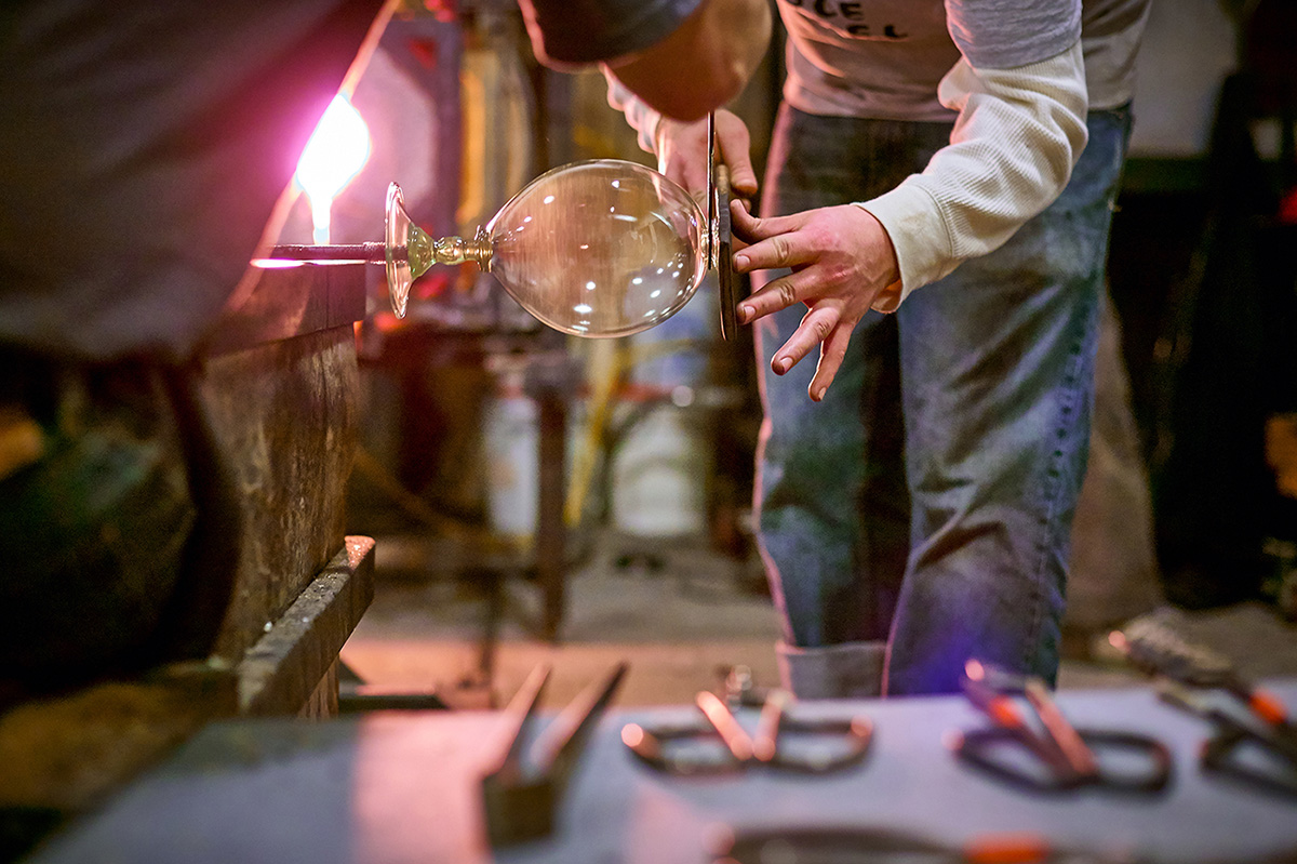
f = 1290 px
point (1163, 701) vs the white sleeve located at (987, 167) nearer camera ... point (1163, 701)
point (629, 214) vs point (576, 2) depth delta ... 24.4 centimeters
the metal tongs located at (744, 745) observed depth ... 67.6 centimeters
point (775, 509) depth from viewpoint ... 128.5 centimeters
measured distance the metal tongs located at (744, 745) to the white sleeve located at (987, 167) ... 52.9 centimeters
